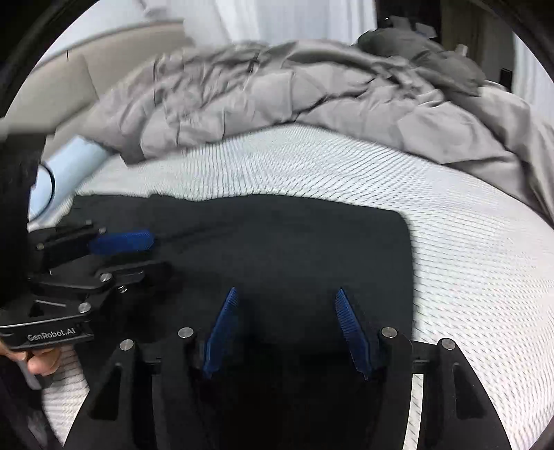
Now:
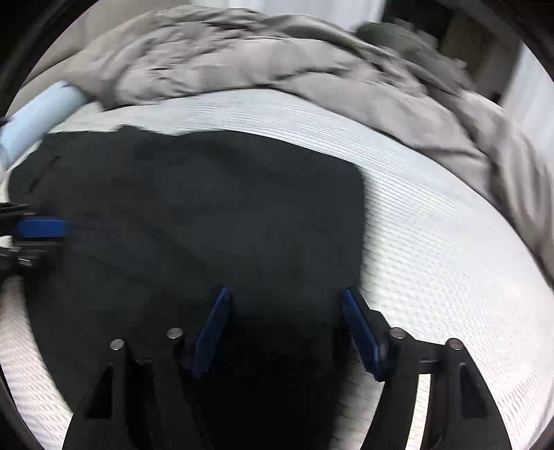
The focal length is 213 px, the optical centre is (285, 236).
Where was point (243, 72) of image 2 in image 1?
[260, 111]
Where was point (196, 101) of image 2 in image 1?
[220, 150]
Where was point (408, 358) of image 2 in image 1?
on the gripper
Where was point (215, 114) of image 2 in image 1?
[241, 162]
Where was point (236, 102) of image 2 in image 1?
[258, 146]
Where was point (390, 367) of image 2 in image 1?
on the gripper
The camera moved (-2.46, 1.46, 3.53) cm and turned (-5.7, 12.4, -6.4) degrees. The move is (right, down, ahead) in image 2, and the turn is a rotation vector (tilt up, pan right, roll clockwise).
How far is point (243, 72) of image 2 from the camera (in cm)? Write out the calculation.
Match in image 1: (260, 111)
Lens distortion: too large to triangulate
Depth by eye ~ 35.0 cm
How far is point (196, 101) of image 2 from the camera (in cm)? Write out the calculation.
Match in image 1: (220, 150)
Lens distortion: too large to triangulate
Depth by eye ~ 31.8 cm
